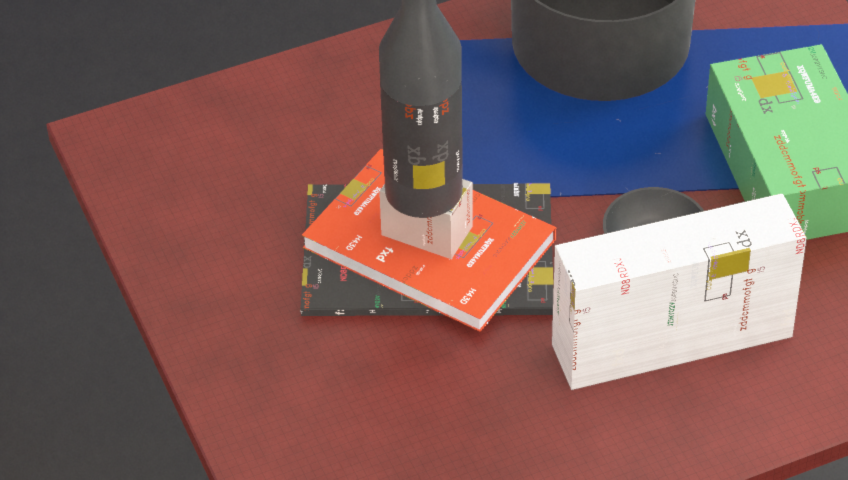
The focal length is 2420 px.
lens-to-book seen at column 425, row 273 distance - 237 cm
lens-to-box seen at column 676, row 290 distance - 225 cm
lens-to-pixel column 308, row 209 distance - 246 cm
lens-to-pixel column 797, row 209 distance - 240 cm
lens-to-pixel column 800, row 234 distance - 225 cm
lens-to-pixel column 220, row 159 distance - 253 cm
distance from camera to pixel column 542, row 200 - 246 cm
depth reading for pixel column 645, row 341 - 229 cm
